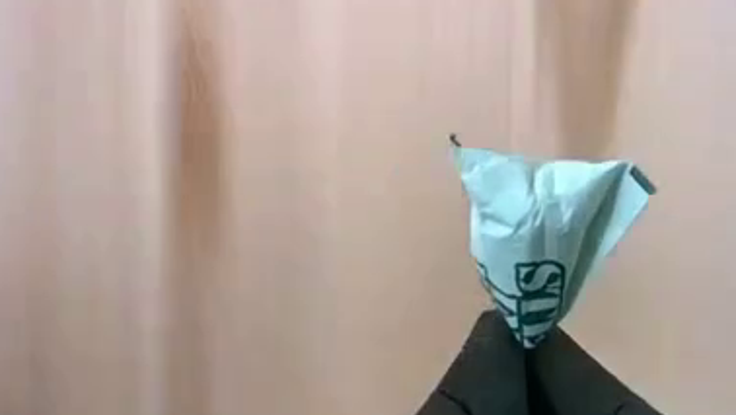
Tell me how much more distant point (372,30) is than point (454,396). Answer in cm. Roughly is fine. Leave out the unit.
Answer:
9
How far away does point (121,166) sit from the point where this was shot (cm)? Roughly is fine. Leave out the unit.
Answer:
17
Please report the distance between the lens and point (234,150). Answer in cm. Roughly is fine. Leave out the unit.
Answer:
17
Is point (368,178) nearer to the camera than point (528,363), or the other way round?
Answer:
point (528,363)
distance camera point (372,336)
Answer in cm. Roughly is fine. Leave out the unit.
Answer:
16
